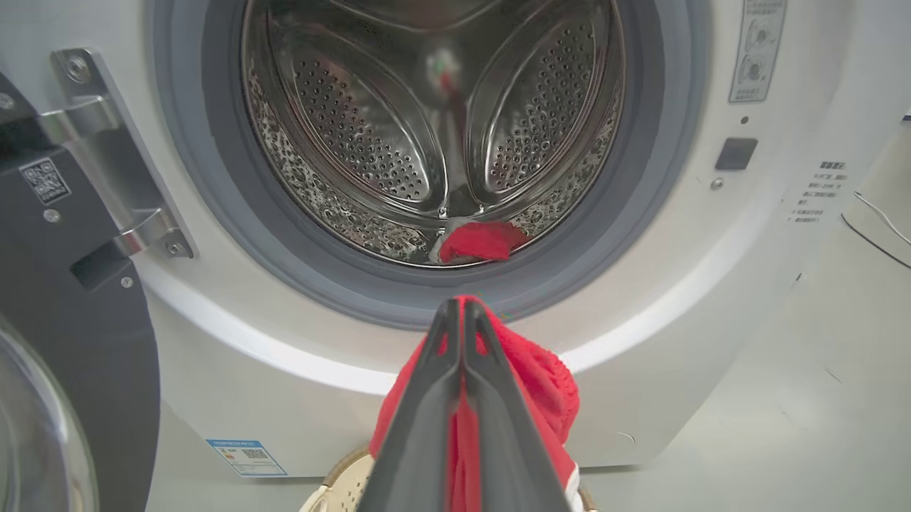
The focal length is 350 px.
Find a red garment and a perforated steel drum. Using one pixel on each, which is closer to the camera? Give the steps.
Red garment: at (485, 240), depth: about 31.6 cm
Perforated steel drum: at (435, 104), depth: about 49.2 cm
Comparison: 31.6 < 49.2
Answer: red garment
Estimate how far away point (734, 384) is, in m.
0.603
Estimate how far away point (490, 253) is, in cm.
31.4
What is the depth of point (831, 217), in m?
0.224
